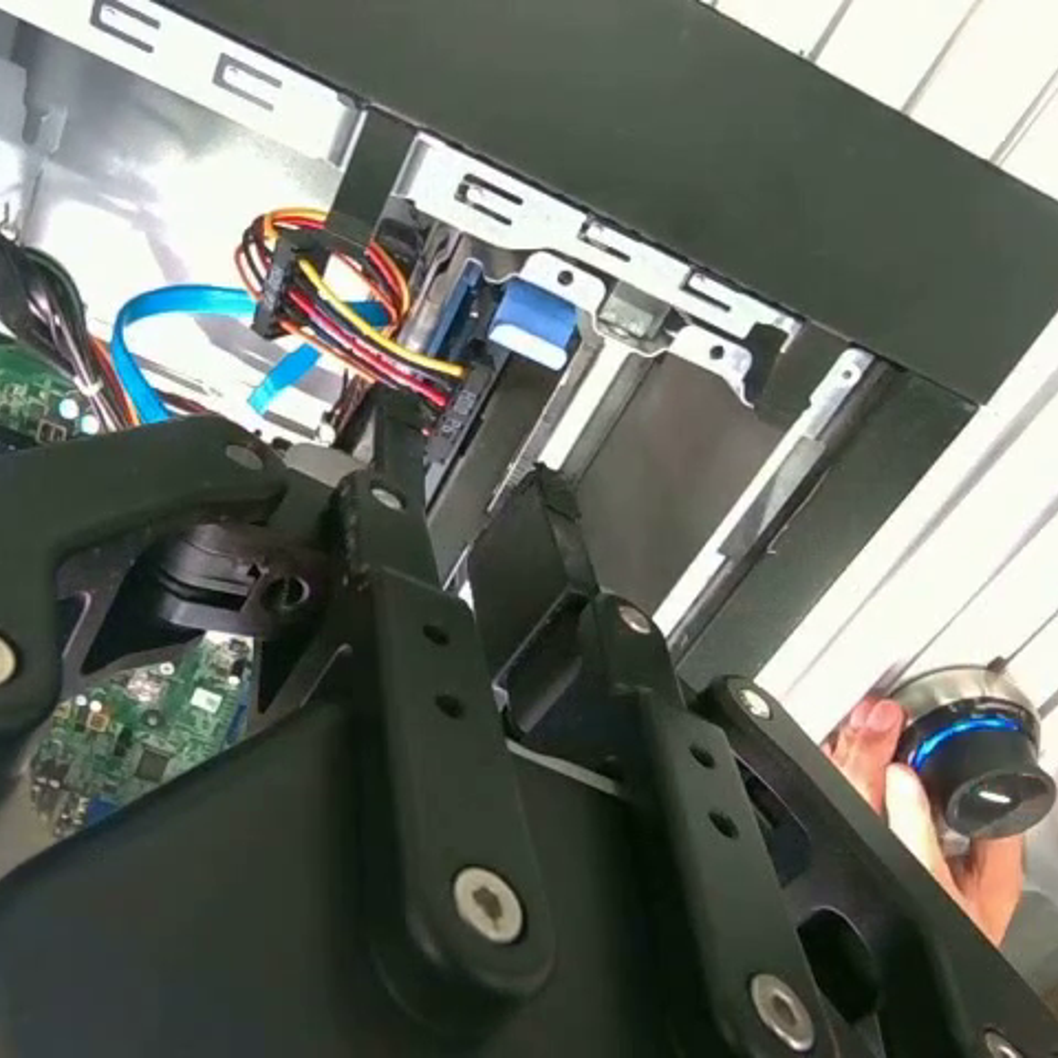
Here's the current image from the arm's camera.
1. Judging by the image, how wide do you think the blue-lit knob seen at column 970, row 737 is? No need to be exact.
Approximately 6 cm
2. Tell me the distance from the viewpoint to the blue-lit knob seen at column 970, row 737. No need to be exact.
Approximately 39 cm
